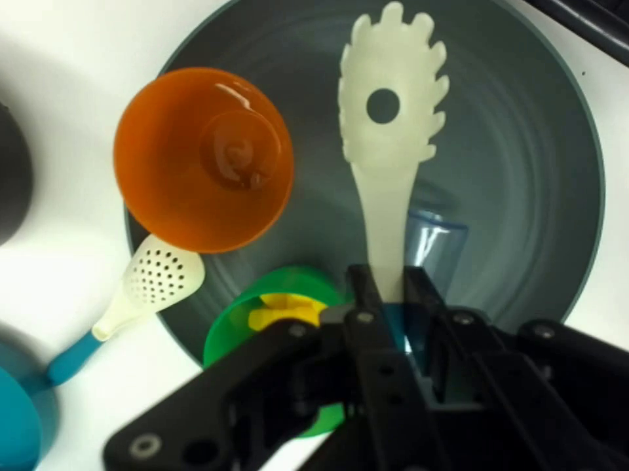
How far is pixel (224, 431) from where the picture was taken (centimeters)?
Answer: 8.9 cm.
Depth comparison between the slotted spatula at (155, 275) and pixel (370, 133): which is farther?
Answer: The slotted spatula at (155, 275) sits farther back.
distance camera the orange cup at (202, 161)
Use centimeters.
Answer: Estimated at 27.5 cm.
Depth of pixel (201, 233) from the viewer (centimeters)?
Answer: Looks like 22.6 cm.
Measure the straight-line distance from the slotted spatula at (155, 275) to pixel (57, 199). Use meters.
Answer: The distance is about 0.098 m.
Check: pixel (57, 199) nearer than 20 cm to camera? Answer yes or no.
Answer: No
